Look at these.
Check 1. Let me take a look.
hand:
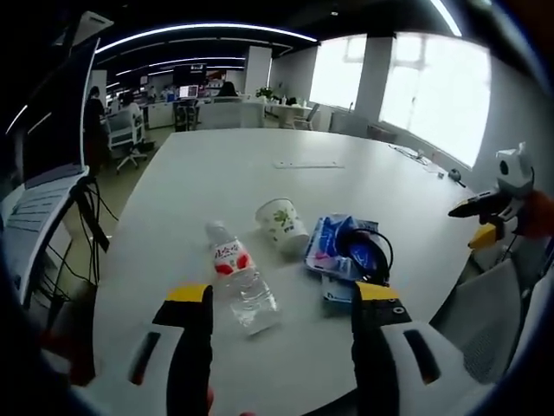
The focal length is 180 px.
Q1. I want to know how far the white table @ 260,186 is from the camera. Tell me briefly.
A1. Somewhere near 46.6 centimetres.

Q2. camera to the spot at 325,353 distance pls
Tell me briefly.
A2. That's 16.4 centimetres.

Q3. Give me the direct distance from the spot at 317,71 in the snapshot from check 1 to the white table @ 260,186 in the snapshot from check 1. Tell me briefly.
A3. I get 467.3 centimetres.

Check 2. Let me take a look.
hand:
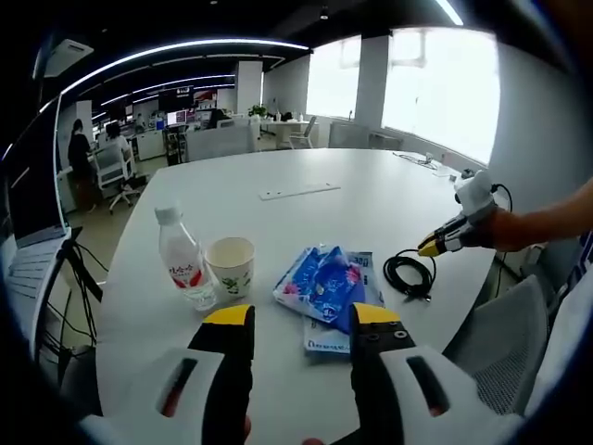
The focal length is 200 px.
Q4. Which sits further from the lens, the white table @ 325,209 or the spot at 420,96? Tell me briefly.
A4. I'd go with the spot at 420,96.

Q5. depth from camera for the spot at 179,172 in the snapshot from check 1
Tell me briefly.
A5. Roughly 48.1 centimetres.

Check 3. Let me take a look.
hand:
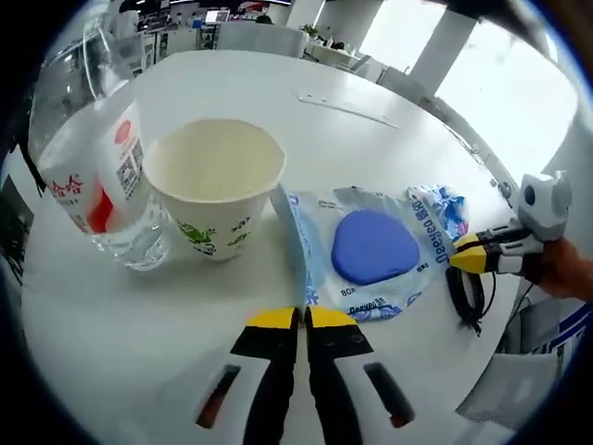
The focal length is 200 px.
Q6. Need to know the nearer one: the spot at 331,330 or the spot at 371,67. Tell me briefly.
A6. The spot at 331,330 sits closer.

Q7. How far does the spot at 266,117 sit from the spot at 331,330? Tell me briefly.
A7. Somewhere around 28.0 centimetres.

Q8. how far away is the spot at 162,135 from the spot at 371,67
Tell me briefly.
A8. Roughly 413.4 centimetres.

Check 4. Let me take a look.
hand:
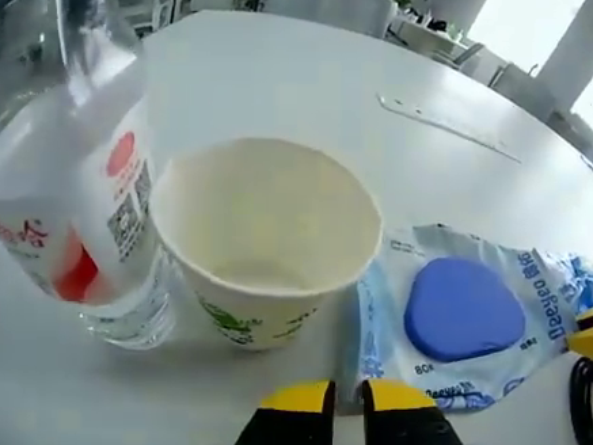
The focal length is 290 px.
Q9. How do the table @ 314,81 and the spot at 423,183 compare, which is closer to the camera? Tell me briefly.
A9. Should be the spot at 423,183.

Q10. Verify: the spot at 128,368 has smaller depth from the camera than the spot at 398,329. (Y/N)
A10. Y

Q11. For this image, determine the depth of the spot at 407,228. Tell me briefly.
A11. Its depth is about 19.9 centimetres.

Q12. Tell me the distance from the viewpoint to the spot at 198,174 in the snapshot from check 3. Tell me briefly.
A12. It's roughly 10.5 centimetres from the lens.

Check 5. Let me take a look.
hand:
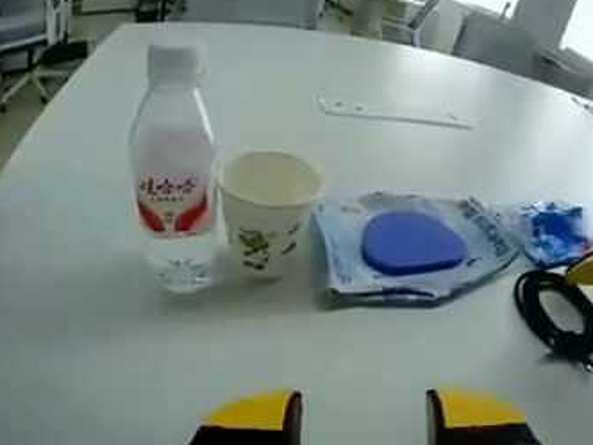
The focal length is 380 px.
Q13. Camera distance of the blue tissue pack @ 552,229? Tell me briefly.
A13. Looks like 38.3 centimetres.

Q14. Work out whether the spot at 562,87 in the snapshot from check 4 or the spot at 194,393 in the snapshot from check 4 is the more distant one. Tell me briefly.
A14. Probably the spot at 562,87 in the snapshot from check 4.

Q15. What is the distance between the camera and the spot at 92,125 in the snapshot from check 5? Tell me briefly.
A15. 44.2 centimetres.

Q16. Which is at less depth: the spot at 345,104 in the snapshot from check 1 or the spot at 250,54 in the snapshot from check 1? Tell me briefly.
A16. It's the spot at 345,104 in the snapshot from check 1.

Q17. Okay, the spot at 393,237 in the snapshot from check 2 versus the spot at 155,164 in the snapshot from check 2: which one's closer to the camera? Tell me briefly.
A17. The spot at 393,237 in the snapshot from check 2 is closest.

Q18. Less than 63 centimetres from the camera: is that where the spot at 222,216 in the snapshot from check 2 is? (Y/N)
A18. Y

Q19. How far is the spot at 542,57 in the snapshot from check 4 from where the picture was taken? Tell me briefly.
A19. That's 190.4 centimetres.

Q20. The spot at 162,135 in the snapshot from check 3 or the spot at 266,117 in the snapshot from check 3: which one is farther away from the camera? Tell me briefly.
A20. Looks like the spot at 266,117 in the snapshot from check 3.

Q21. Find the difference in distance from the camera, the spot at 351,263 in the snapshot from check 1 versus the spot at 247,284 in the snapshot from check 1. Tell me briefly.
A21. Looks like 4.4 centimetres.

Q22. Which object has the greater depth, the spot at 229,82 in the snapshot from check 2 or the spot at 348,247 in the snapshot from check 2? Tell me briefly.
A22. I'd go with the spot at 229,82 in the snapshot from check 2.

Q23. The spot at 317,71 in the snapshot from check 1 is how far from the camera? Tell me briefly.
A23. About 360.8 centimetres.

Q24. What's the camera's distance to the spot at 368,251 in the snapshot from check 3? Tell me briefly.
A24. 15.5 centimetres from the camera.

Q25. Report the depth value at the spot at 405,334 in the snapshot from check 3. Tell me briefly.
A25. Maybe 14.0 centimetres.

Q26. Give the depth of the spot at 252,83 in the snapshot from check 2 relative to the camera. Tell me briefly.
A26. Its depth is about 474.7 centimetres.

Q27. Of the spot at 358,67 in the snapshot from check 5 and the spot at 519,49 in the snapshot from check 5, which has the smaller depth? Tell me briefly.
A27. The spot at 358,67 in the snapshot from check 5 is the nearer one.

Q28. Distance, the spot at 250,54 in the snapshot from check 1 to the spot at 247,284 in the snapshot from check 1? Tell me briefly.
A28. I'd say 633.0 centimetres.

